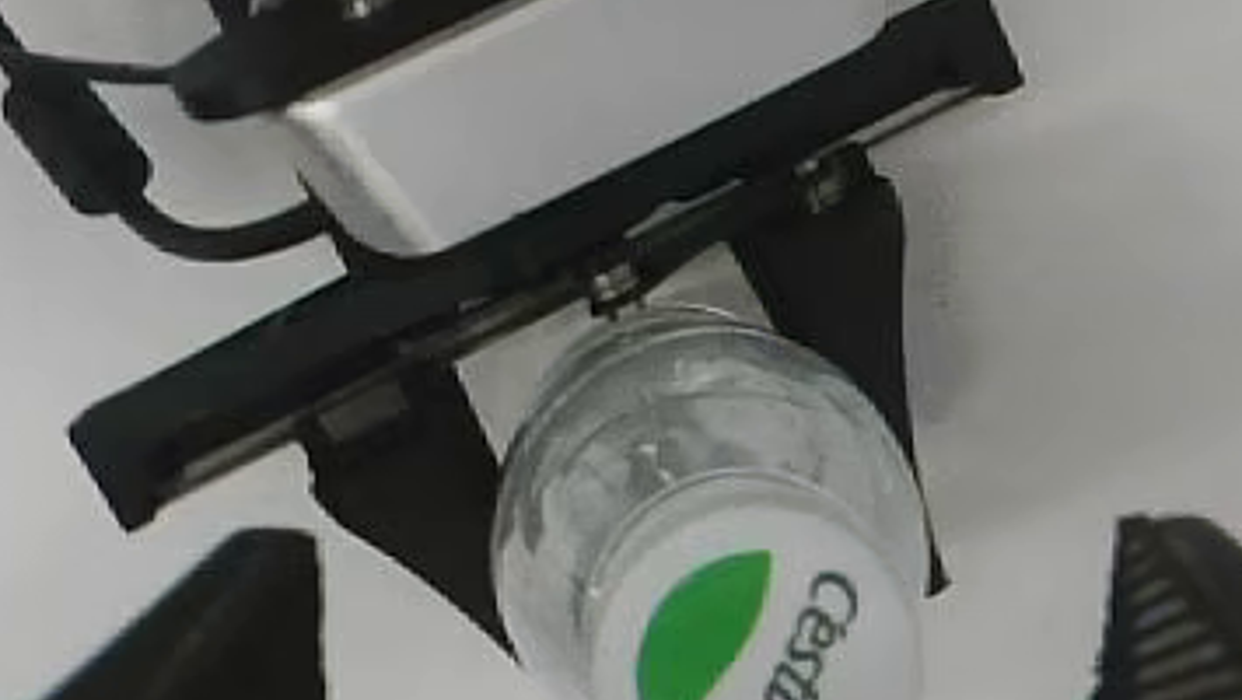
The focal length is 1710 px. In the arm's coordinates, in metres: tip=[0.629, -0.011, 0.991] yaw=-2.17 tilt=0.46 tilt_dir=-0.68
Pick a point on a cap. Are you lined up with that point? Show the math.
Cap: pixel (764, 691)
Spot straight below the gripper: (706, 584)
Gap right in the picture: about 0.005 m
Gap up in the picture: about -0.010 m
Picture right, in the arm's axes = (cos(yaw), sin(yaw)) = (cos(-2.17), sin(-2.17)) = (-0.564, -0.826)
Picture up, in the arm's axes = (-sin(yaw), cos(yaw)) = (0.826, -0.564)
Move = gap right * picture right + gap up * picture up = 0.005 * (-0.564, -0.826) + (-0.010) * (0.826, -0.564) = (-0.011, 0.002) m
Goal = tip + move = (0.629, -0.011) + (-0.011, 0.002) = (0.618, -0.009) m
Length of the move = sqrt((-0.011)^2 + 0.002^2) = 0.011 m
Lined up (within 0.02 m)? 0.011 < 0.02, so yes
